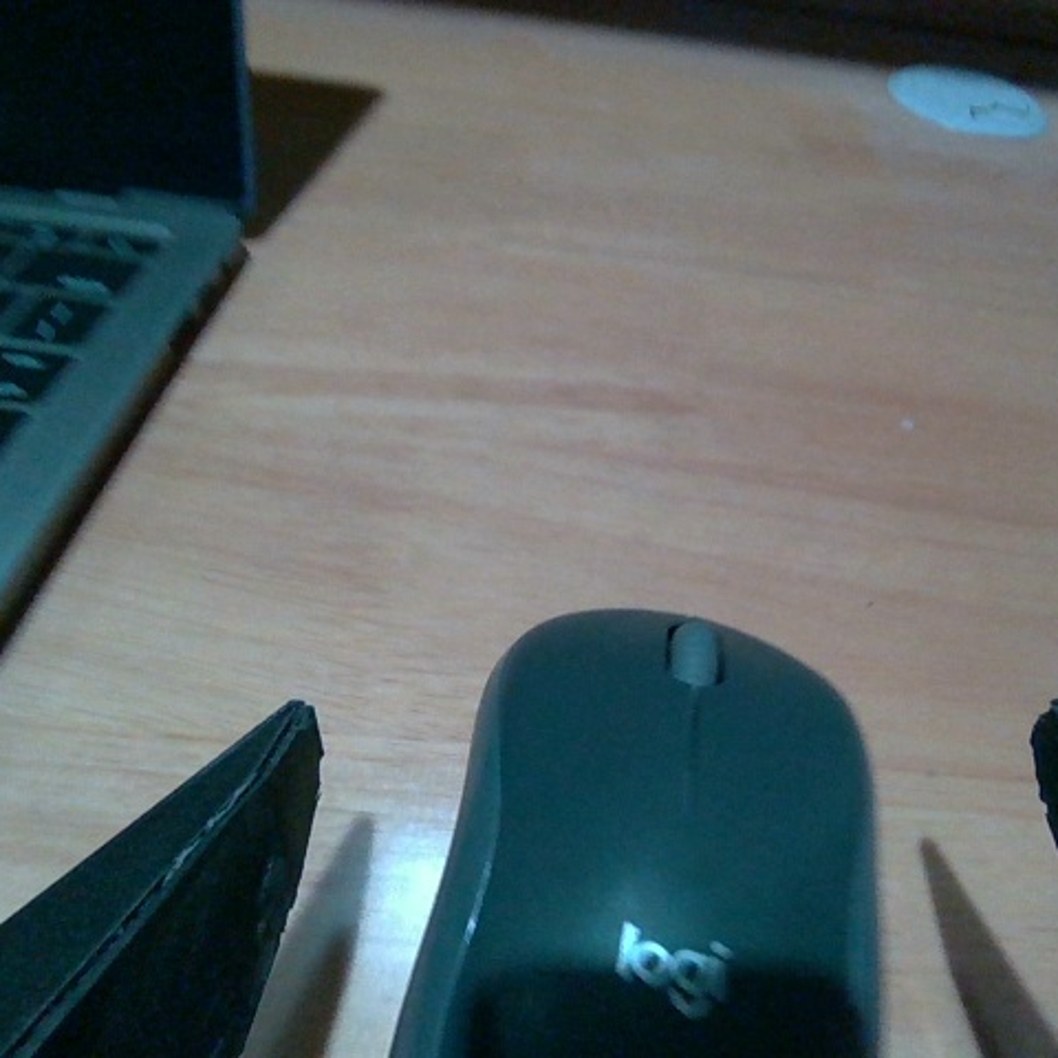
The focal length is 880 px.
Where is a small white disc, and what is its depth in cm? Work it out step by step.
Pixel: (966, 102)
Edges: (890, 88), (1046, 117)
Apparent size = √((1046 − 890)² + (117 − 88)²) = 159 px
Real size ≈ 7.2 cm
Distance = focal length × real size / apparent size = 880 × 7.2 / 159 = 39.8 cm
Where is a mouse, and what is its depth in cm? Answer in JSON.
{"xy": [655, 860], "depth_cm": 9.6}
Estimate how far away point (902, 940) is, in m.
0.129
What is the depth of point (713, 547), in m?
0.182
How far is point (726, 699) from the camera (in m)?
0.116
